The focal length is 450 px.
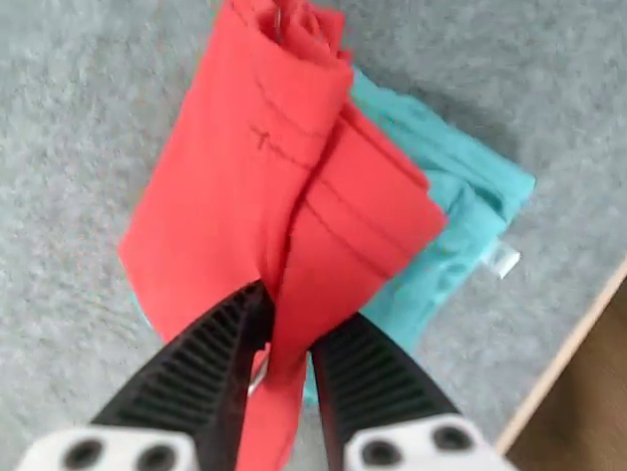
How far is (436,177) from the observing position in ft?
0.735

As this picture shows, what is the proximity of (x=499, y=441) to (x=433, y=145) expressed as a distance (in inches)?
7.11

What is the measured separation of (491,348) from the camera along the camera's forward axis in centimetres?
26.0

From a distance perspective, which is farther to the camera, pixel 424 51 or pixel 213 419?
pixel 424 51

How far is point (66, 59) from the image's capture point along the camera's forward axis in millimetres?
249

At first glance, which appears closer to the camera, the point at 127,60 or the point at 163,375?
the point at 163,375

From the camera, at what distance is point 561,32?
0.224m

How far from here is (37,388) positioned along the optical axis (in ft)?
0.966

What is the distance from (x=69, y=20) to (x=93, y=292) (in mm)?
154

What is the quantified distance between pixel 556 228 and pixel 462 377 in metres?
0.098

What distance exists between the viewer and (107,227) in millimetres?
266

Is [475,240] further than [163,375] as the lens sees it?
Yes

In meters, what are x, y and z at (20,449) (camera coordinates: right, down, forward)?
(-0.198, 0.145, 0.307)

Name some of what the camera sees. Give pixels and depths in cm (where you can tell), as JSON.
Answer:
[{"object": "folded red shirt", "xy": [245, 187]}, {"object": "teal shirt", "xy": [454, 217], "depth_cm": 22.8}]

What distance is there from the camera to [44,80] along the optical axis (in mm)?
252

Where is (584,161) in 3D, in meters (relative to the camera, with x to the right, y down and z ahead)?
(0.138, -0.038, 0.235)

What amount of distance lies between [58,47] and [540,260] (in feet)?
0.939

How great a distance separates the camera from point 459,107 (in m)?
0.235
